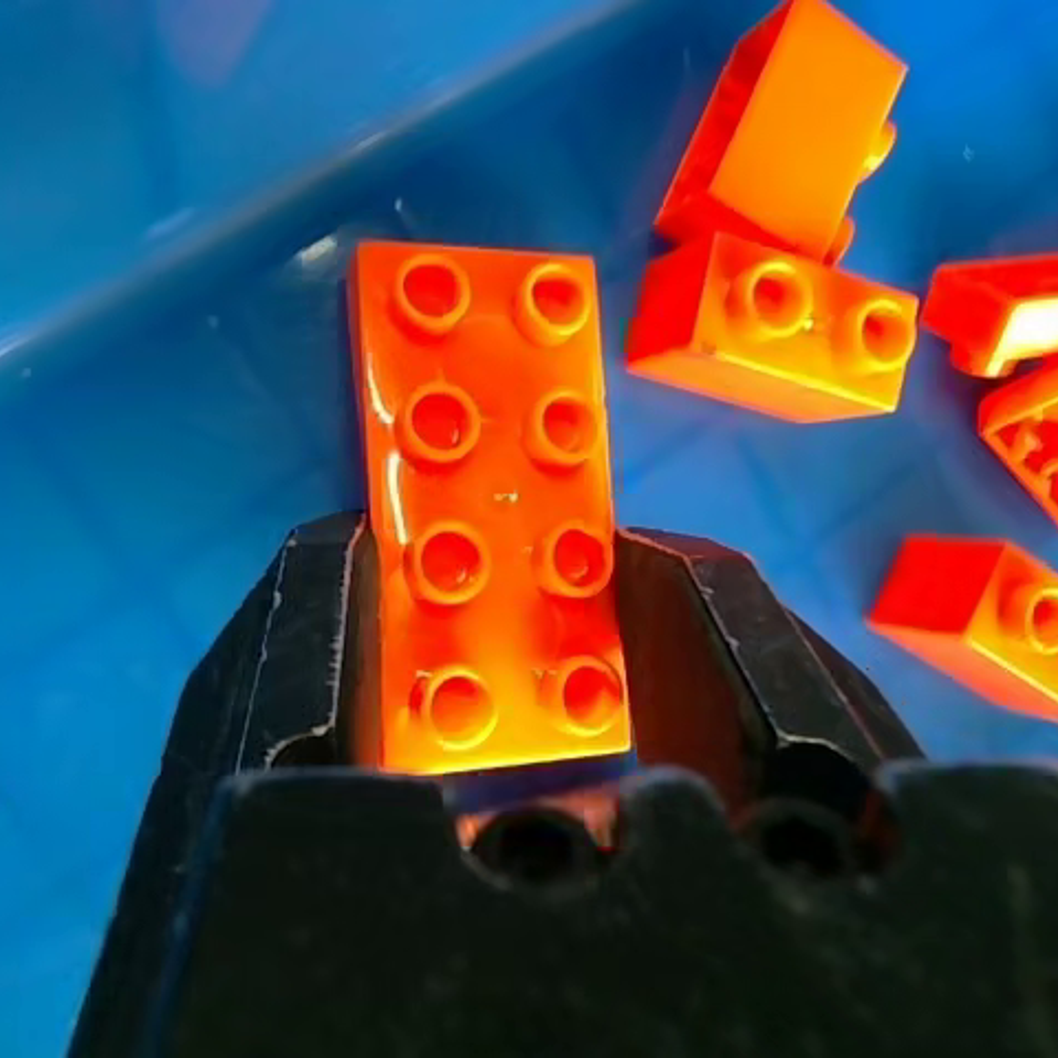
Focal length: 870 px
**The long orange eight-stud brick less wide than 6.6 cm?**
yes

**The long orange eight-stud brick — how long is it?**
~6.6 cm

**Along the viewing direction, how far away is the long orange eight-stud brick?**
~11.1 cm

